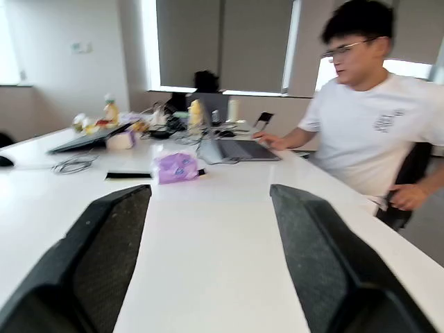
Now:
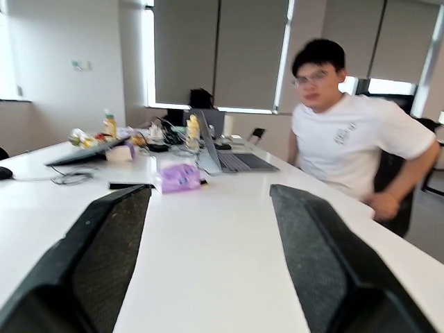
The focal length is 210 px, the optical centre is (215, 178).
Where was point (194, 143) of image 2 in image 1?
[196, 130]
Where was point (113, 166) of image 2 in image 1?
[113, 154]
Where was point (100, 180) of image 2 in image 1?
[100, 169]
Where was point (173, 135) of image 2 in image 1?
[175, 121]
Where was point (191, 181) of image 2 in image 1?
[188, 171]
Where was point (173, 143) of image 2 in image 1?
[174, 129]
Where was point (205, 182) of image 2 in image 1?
[204, 173]
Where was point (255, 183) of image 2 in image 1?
[257, 173]
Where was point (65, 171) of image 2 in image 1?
[65, 159]
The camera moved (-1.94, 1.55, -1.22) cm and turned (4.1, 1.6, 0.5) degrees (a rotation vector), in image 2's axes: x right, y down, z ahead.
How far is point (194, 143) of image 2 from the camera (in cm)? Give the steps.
Same point in image 1: (196, 130)
Lens distortion: small
With the camera's turn undone = (196, 130) rotated by (-4.1, -1.6, -0.5) degrees = (190, 146)
Shift in x = 190 − 194 = -4 px, too small to triangulate
Estimated depth ≈ 121.6 cm
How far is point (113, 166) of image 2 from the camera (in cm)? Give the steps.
Same point in image 1: (113, 154)
Lens distortion: small
With the camera's turn undone = (113, 154) rotated by (-4.1, -1.6, -0.5) degrees = (106, 170)
Shift in x = 106 − 113 = -7 px, too small to triangulate
Estimated depth ≈ 79.2 cm
